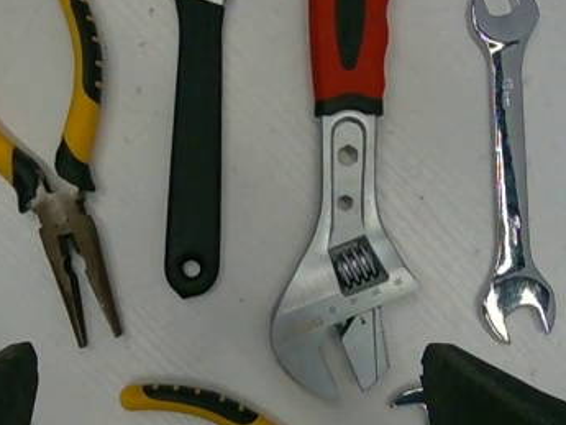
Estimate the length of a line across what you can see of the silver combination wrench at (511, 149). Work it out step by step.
True size ~ 12.8 cm
Edge pixels: (505, 14), (518, 307)
Size in the image = sqrt((518 - 505)**2 + (307 - 14)**2) = 293 px
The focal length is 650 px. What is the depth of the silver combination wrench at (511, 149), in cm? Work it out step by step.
Depth = focal length * true size / size in the image = 650 * 12.8 / 293 = 28.4 cm
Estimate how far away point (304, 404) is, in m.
0.286
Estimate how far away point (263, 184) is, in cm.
28.6
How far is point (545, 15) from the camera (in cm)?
28.0
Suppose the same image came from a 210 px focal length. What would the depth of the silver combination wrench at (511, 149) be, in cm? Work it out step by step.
Depth = focal length * true size / size in the image = 210 * 12.8 / 293 = 9.2 cm
